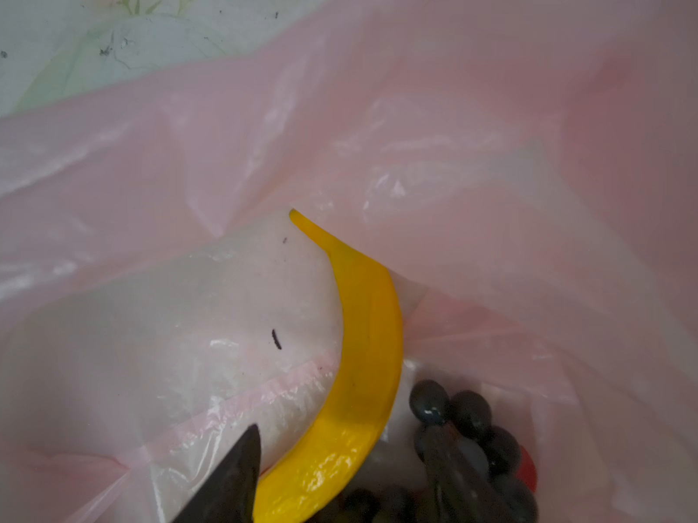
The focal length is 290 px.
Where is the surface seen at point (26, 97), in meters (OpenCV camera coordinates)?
(-0.215, -0.103, 0.197)

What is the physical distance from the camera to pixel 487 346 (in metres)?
0.14

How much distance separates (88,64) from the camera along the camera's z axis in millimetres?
193

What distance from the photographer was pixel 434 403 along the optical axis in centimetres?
13.0

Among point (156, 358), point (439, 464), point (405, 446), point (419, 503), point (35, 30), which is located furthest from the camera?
point (35, 30)

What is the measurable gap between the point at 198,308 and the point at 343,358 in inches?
3.65

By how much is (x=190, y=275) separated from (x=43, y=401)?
12.2 cm

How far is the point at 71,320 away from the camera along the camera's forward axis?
0.17 metres

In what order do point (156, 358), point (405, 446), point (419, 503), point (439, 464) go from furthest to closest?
point (156, 358) → point (405, 446) → point (419, 503) → point (439, 464)

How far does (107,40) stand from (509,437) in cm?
31.4

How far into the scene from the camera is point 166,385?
16.4cm

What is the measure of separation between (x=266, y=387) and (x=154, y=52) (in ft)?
0.67

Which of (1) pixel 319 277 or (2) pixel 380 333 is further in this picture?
(1) pixel 319 277

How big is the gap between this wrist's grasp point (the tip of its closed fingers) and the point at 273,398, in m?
0.08

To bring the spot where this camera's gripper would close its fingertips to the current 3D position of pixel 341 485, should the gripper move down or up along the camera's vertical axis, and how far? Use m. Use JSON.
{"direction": "down", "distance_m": 0.033}

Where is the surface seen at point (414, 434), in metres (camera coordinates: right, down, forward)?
(0.032, 0.080, 0.142)

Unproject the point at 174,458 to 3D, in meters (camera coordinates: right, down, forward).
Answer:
(-0.099, 0.105, 0.159)

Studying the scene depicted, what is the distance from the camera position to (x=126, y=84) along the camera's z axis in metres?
0.19

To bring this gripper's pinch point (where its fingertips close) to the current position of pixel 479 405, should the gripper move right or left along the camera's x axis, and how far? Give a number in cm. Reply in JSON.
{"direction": "right", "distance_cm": 6.1}

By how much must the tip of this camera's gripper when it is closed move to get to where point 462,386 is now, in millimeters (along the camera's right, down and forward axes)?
(59, 3, 53)

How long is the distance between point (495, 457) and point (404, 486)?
0.161ft

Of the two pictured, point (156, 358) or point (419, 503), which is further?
point (156, 358)

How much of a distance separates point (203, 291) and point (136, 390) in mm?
68

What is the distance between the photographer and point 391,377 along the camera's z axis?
123 millimetres

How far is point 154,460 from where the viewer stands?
6.32 inches

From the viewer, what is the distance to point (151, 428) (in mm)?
163

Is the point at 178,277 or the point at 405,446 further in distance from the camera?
the point at 178,277
